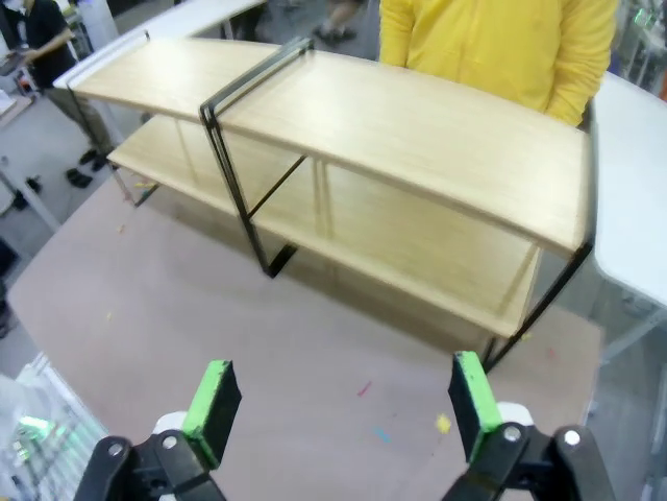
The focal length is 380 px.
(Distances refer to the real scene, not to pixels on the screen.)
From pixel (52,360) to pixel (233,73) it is 0.646 m.
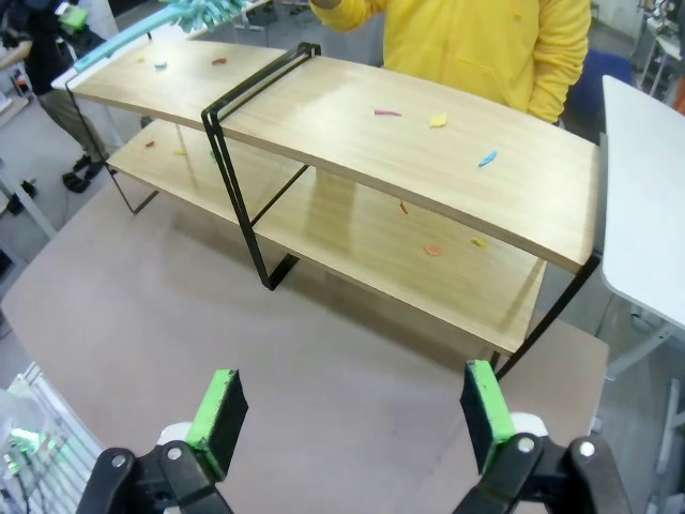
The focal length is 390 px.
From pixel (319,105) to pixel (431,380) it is 0.423 m.
